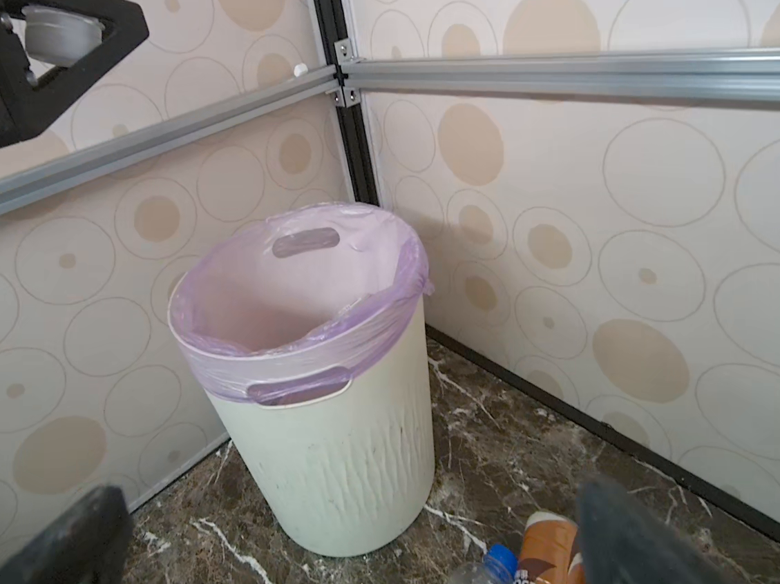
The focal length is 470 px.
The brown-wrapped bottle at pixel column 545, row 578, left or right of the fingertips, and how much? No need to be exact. For the brown-wrapped bottle at pixel column 545, row 578: 0.17 m right.
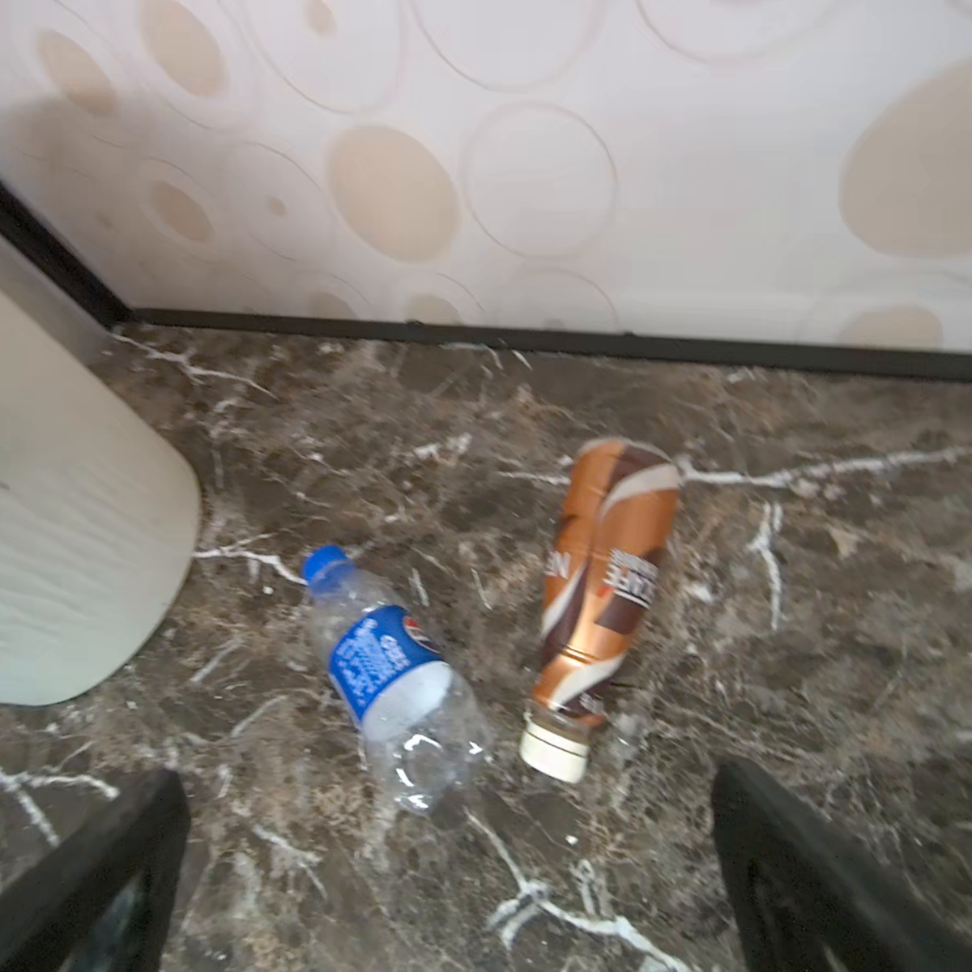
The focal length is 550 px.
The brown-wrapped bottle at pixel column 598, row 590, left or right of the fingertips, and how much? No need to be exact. For the brown-wrapped bottle at pixel column 598, row 590: 0.08 m right.
